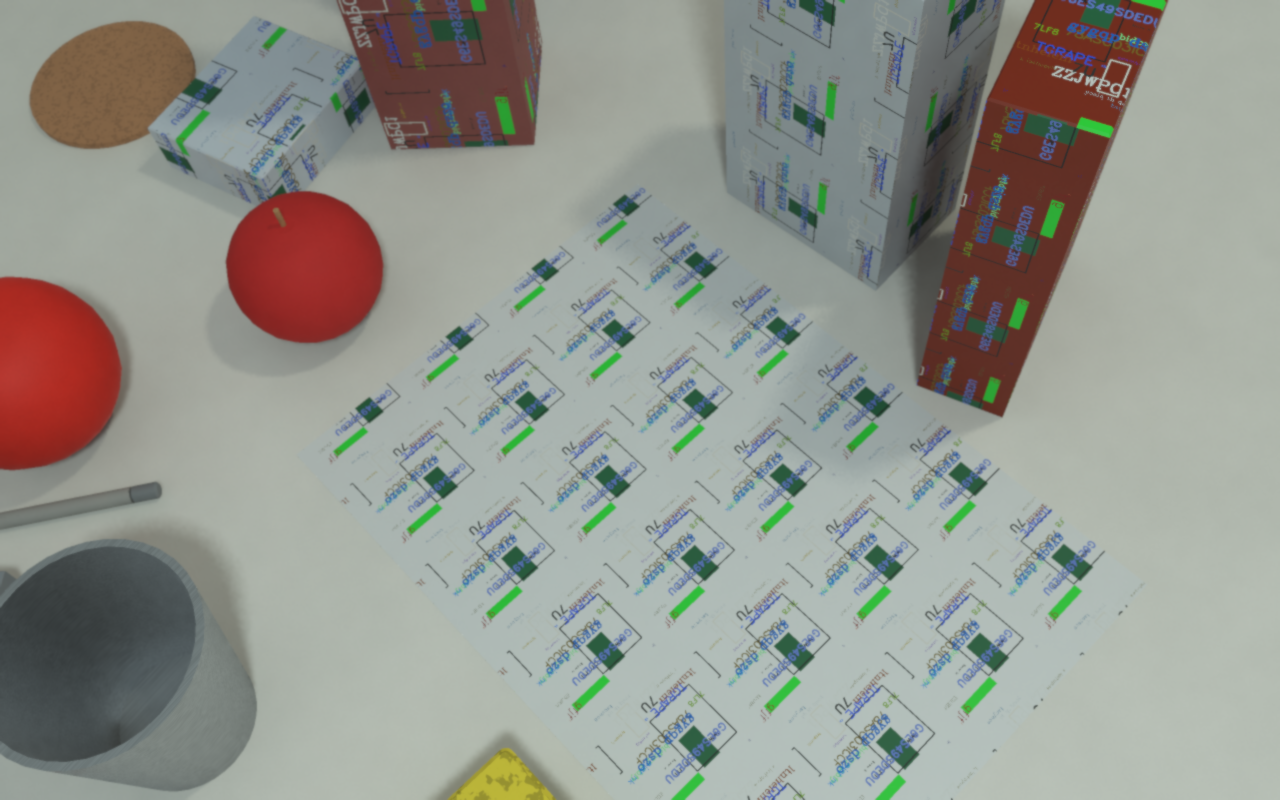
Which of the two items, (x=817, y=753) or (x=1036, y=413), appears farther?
(x=1036, y=413)

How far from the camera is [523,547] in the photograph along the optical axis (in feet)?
1.720

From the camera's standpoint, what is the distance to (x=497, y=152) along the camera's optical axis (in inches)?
24.89

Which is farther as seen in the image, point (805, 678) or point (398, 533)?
point (398, 533)

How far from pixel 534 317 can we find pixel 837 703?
0.733ft

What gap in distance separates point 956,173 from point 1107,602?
0.655 feet

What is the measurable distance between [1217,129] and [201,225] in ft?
1.652

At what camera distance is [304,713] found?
1.628ft

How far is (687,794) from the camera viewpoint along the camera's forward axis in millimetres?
470

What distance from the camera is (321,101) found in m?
0.616

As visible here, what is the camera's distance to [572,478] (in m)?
0.539

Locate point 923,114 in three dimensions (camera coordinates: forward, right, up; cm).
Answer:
(48.6, 11.1, 11.2)

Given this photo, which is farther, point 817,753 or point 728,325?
point 728,325

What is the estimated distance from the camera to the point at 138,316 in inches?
23.53

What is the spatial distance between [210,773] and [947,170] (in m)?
0.395

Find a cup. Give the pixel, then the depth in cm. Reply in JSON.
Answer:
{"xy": [119, 671], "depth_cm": 49.2}

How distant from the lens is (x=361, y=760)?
0.485m

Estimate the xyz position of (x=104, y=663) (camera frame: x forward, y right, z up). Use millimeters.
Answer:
(483, -208, -102)
